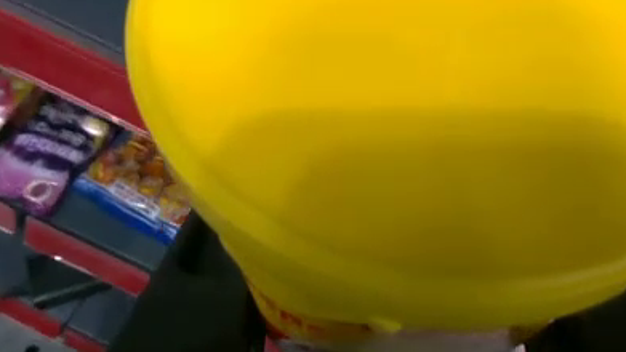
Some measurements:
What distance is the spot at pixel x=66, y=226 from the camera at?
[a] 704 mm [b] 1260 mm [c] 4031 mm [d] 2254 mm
[a] 704 mm
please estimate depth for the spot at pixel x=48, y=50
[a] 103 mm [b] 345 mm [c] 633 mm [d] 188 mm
[b] 345 mm
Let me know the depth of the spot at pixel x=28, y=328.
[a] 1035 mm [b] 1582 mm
[a] 1035 mm
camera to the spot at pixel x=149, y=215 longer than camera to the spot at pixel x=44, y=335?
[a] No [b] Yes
[a] No
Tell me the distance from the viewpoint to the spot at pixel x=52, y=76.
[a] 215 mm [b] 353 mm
[b] 353 mm
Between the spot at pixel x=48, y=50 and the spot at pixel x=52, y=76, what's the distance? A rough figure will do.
17 mm
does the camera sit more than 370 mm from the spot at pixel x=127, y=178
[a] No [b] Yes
[b] Yes
